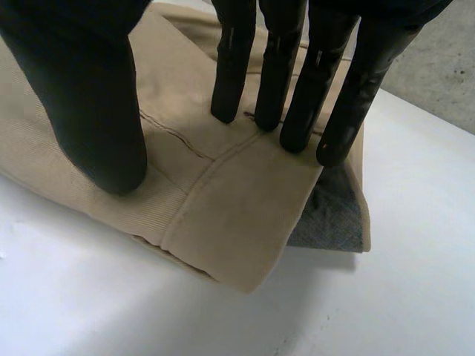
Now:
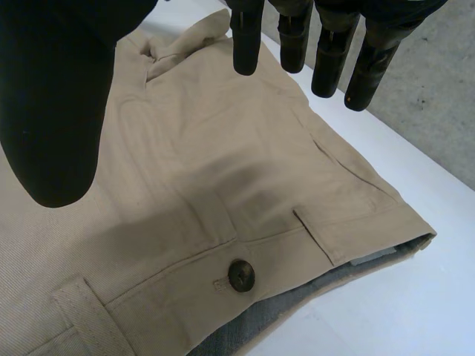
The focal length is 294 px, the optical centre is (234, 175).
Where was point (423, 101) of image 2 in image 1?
[462, 71]
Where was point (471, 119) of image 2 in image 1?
out of view
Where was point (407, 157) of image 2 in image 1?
[454, 141]
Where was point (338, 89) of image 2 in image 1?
hidden
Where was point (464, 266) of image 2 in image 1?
out of view
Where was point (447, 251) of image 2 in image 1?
out of view
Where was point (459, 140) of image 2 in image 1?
out of view
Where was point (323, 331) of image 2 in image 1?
out of view
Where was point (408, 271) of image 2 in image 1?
out of view
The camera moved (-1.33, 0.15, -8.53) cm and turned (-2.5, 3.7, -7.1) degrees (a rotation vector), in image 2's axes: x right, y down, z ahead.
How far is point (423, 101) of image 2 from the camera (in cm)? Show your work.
Same point in image 1: (462, 71)
Lens distortion: small
Without the rotation = (462, 71) rotated by (2.5, -3.7, 7.1) degrees = (447, 89)
Disparity in x = 447 - 423 = 24 px
Pixels from centre = 447 - 234 = 213 px
Depth = (focal length * move right - pixels from centre * move ahead) / disparity = (294 * (-1.33) - 213 * (-8.53)) / 24 = (-391.02 - (-1816.89)) / 24 = 1425.87 / 24 = 59.4 cm
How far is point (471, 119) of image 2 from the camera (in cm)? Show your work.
Same point in image 1: out of view, so can't triangulate
Depth ~ 54.4 cm
